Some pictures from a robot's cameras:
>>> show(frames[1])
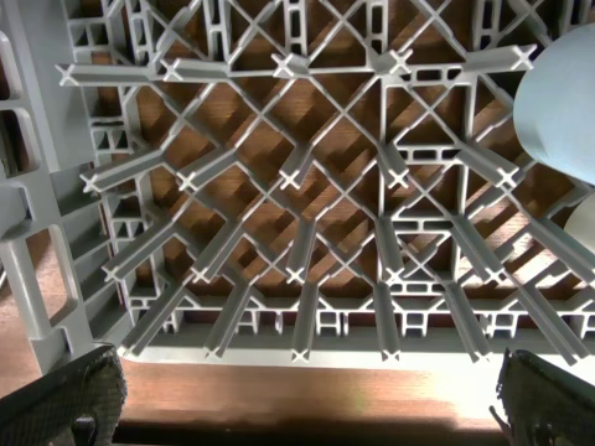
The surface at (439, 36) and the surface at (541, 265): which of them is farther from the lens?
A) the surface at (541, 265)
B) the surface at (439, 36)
A)
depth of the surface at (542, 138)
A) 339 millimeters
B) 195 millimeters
B)
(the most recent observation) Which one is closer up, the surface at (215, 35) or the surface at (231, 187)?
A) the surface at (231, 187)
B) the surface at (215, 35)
B)
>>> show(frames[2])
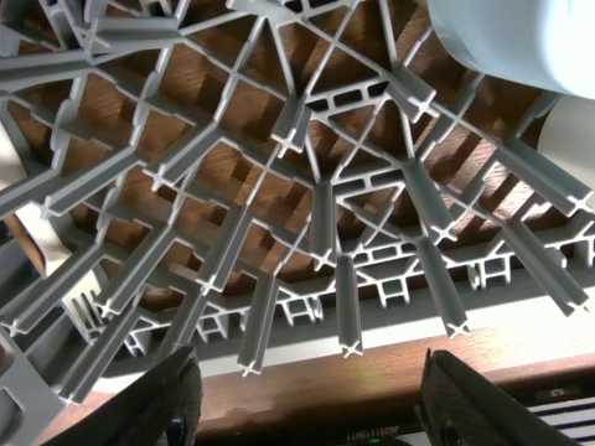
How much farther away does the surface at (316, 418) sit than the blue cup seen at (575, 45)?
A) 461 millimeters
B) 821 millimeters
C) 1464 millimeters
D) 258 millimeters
D)
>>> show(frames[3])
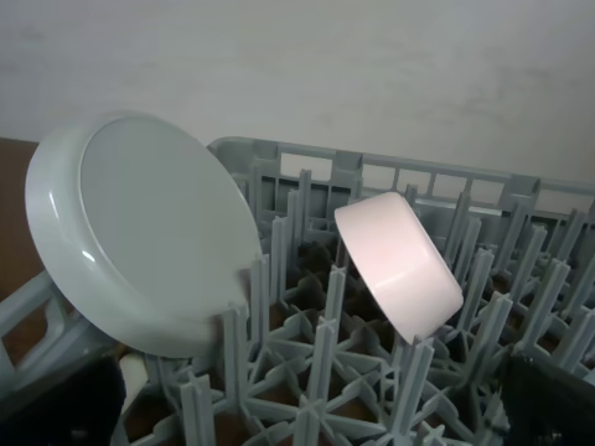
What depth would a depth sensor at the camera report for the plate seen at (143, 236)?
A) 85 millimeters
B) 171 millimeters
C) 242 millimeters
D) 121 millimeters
C)
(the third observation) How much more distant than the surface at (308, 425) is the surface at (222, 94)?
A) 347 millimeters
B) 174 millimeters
A)
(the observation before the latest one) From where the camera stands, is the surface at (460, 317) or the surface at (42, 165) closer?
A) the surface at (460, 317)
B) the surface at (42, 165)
A)
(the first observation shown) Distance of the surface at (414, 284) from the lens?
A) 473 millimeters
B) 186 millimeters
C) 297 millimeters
C)
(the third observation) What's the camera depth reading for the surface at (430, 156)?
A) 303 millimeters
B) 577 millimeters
B)
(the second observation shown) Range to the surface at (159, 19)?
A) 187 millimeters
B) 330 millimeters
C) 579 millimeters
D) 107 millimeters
A)
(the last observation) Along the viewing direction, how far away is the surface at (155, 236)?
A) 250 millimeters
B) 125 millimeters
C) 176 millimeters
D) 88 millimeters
A)
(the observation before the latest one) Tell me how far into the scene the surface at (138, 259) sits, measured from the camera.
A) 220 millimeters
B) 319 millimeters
A)
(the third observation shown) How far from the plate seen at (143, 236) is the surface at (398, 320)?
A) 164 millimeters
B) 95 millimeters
A)
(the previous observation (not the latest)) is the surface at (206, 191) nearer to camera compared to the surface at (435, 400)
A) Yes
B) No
B)
